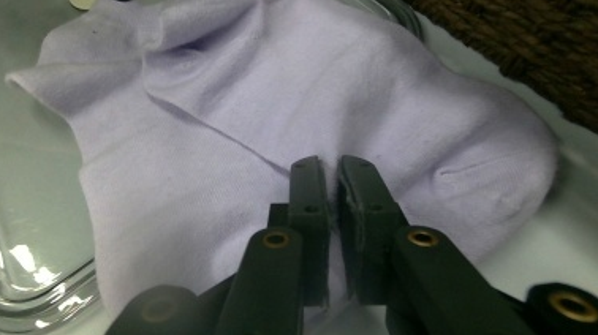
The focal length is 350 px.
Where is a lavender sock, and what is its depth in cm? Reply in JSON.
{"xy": [298, 124], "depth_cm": 10.6}
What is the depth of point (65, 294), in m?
0.12
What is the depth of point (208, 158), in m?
0.11
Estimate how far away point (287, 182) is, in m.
0.10
